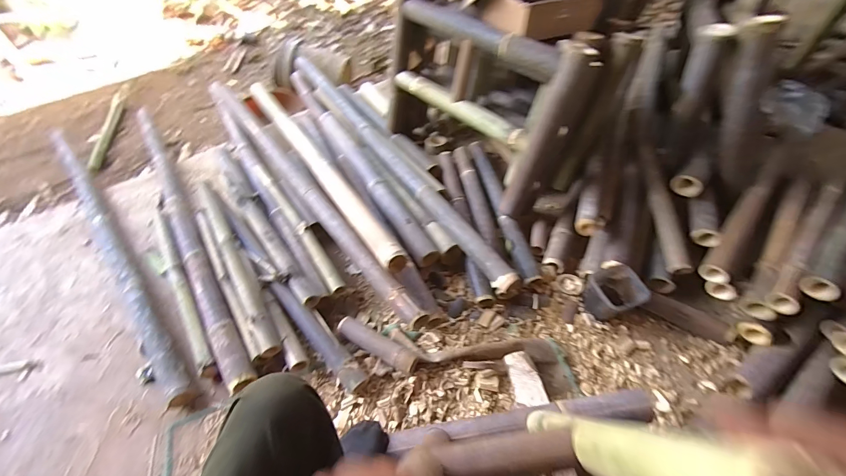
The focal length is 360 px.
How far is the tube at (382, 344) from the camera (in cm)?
92.3
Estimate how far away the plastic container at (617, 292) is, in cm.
95.1
